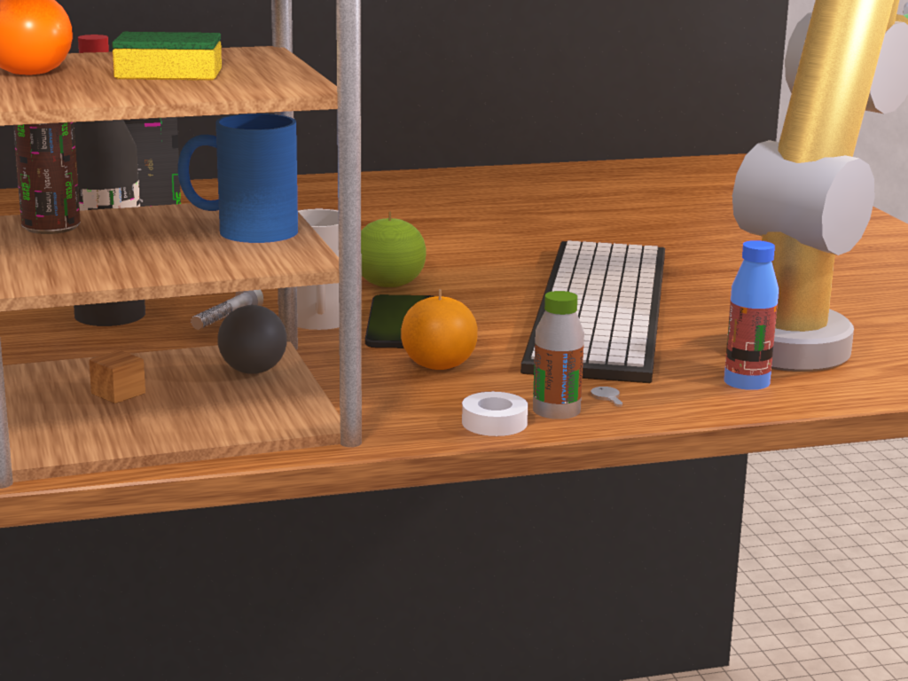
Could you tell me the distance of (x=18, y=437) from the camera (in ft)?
4.456

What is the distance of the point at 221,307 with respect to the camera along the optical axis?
166.2 cm

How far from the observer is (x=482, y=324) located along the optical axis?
1.688 m

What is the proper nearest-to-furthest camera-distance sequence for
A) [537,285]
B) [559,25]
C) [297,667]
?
[537,285], [559,25], [297,667]

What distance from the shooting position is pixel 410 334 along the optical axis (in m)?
1.532

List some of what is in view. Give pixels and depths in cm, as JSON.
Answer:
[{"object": "cube", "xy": [117, 376], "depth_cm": 142.7}, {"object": "sponge", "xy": [167, 56], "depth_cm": 132.0}]

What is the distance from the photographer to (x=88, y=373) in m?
1.504

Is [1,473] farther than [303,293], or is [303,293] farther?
[303,293]

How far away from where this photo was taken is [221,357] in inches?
61.04

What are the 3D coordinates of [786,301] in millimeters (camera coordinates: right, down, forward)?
(336, -40, 1573)

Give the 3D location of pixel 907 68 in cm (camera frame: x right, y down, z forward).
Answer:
(48.8, -29.2, 167.4)

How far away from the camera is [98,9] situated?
2.145 meters

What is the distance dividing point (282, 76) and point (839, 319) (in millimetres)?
645

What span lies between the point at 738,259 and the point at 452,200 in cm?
43.9

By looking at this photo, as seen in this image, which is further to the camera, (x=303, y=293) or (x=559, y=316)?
(x=303, y=293)

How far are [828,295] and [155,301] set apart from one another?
73.3 cm

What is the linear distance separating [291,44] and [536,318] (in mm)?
398

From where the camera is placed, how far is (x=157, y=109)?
1.233 meters
